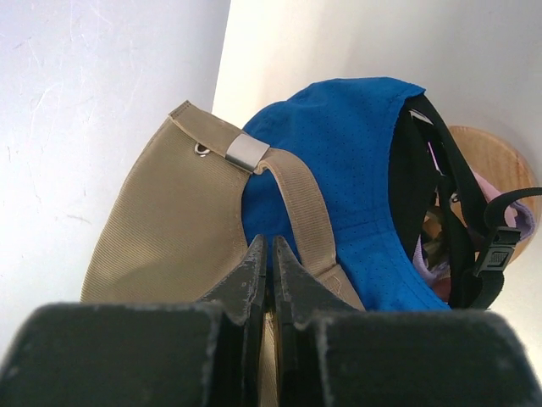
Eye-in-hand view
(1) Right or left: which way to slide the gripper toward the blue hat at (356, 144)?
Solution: right
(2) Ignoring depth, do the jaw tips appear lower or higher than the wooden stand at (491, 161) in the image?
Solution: lower
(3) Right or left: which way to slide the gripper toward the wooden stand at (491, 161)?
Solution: right
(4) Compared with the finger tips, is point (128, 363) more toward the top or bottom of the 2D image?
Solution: bottom
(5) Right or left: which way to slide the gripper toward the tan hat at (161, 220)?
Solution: left
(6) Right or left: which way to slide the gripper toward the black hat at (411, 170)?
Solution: right
